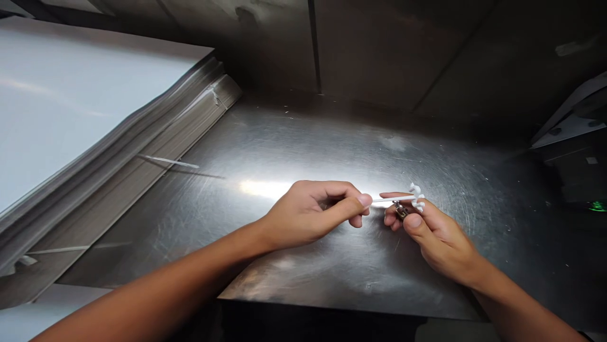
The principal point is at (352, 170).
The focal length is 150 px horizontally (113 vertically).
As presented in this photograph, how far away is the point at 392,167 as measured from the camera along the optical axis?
1.040ft

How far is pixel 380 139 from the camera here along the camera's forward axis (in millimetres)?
352

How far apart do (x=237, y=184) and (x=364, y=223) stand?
0.776 ft

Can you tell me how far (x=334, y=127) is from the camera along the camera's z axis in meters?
0.351

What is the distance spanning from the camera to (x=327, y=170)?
29.2cm

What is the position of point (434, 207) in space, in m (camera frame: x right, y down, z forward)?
(0.098, 0.058, 0.180)

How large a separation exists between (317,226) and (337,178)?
161 mm

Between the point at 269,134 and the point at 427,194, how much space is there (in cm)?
36.2

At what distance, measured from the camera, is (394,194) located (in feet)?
0.679

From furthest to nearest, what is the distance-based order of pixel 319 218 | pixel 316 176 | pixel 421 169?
pixel 421 169
pixel 316 176
pixel 319 218

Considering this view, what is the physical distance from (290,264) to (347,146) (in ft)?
0.924

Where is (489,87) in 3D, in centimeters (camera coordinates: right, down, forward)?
(37.1, -29.9, 40.8)

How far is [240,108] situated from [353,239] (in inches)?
17.01

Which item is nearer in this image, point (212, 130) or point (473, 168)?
point (212, 130)

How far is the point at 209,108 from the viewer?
290 mm

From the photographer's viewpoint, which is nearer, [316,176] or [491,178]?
[316,176]

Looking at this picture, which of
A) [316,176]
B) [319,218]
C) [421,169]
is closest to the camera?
[319,218]

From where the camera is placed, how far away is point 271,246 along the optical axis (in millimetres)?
143

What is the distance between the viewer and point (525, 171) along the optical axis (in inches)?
14.68

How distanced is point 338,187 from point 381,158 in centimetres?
19.5

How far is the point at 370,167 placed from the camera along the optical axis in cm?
30.9

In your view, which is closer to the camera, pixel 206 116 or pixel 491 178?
pixel 206 116

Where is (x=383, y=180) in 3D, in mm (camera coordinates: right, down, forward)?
(62, 25, 299)
